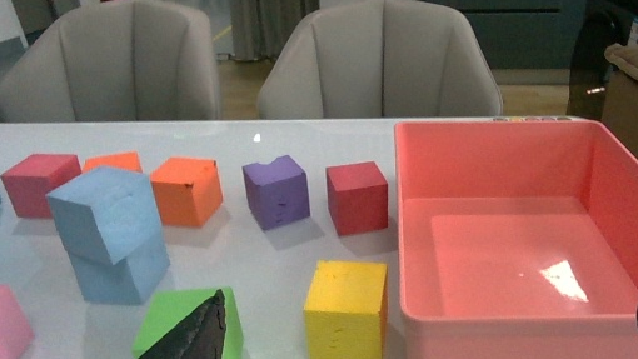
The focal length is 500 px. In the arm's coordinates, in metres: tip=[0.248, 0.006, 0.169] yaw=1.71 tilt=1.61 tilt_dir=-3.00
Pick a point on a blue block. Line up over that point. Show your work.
Blue block: at (104, 213)
Going straight down, the gripper lands: below the image
Gap right in the image: about -0.238 m
Gap up in the image: about 0.282 m
Image right, in the arm's axes = (cos(yaw), sin(yaw)) = (cos(1.71), sin(1.71)) = (-0.139, 0.990)
Image up, in the arm's axes = (-sin(yaw), cos(yaw)) = (-0.990, -0.139)
Move = gap right * image right + gap up * image up = -0.238 * (-0.139, 0.990) + 0.282 * (-0.990, -0.139) = (-0.246, -0.275) m
Target = tip + move = (0.248, 0.006) + (-0.246, -0.275) = (0.002, -0.269) m
Distance to move = sqrt((-0.246)^2 + (-0.275)^2) = 0.369 m
Lined up before the move (within 0.02 m)? 0.369 >= 0.02, so no
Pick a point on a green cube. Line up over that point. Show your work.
Green cube: at (168, 307)
Going straight down, the gripper lands: below the image
Gap right in the image: about -0.170 m
Gap up in the image: about 0.218 m
Image right, in the arm's axes = (cos(yaw), sin(yaw)) = (cos(1.71), sin(1.71)) = (-0.139, 0.990)
Image up, in the arm's axes = (-sin(yaw), cos(yaw)) = (-0.990, -0.139)
Move = gap right * image right + gap up * image up = -0.170 * (-0.139, 0.990) + 0.218 * (-0.990, -0.139) = (-0.192, -0.199) m
Target = tip + move = (0.248, 0.006) + (-0.192, -0.199) = (0.056, -0.193) m
Distance to move = sqrt((-0.192)^2 + (-0.199)^2) = 0.277 m
Lined up before the move (within 0.02 m)? 0.277 >= 0.02, so no
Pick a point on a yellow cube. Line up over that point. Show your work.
Yellow cube: at (347, 300)
Going straight down, the gripper lands: below the image
Gap right in the image: about -0.033 m
Gap up in the image: about 0.226 m
Image right, in the arm's axes = (cos(yaw), sin(yaw)) = (cos(1.71), sin(1.71)) = (-0.139, 0.990)
Image up, in the arm's axes = (-sin(yaw), cos(yaw)) = (-0.990, -0.139)
Move = gap right * image right + gap up * image up = -0.033 * (-0.139, 0.990) + 0.226 * (-0.990, -0.139) = (-0.219, -0.064) m
Target = tip + move = (0.248, 0.006) + (-0.219, -0.064) = (0.029, -0.058) m
Distance to move = sqrt((-0.219)^2 + (-0.064)^2) = 0.228 m
Lined up before the move (within 0.02 m)? 0.228 >= 0.02, so no
